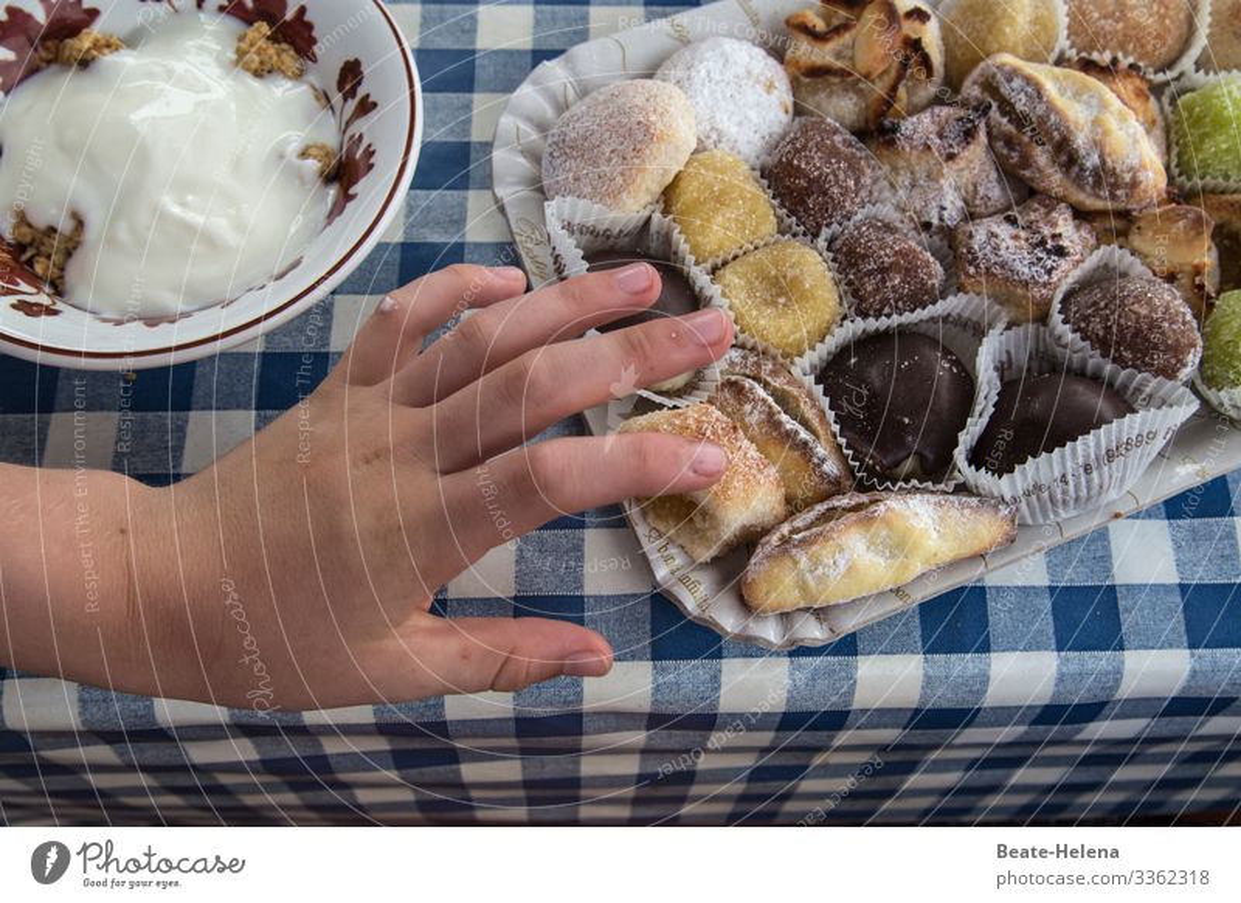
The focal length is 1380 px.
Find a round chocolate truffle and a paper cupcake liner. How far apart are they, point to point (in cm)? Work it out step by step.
Round chocolate truffle: pixel (900, 404), depth ≈ 29.7 cm
Paper cupcake liner: pixel (1091, 452), depth ≈ 28.7 cm
Gap in the image plane ≈ 3.9 cm
Depth gap = 29.7 − 28.7 = 1.0 cm
Distance = √(gap in the image plane² + depth gap²) = √(3.9² + 1.0²) = 4.0 cm
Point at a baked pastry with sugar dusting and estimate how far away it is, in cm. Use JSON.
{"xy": [869, 546], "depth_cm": 27.7}
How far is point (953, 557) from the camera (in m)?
0.28
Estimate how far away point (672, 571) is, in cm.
28.9
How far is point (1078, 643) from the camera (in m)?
0.30
